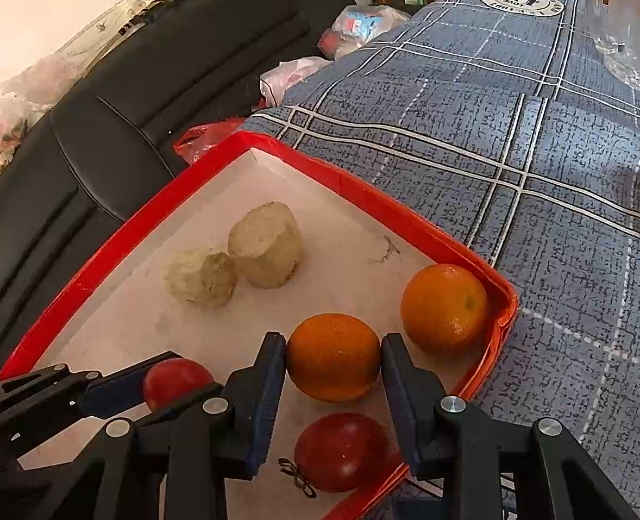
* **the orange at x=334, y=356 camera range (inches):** 4.3
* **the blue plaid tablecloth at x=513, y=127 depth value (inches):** 6.5
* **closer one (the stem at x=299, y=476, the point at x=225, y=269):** stem at x=299, y=476
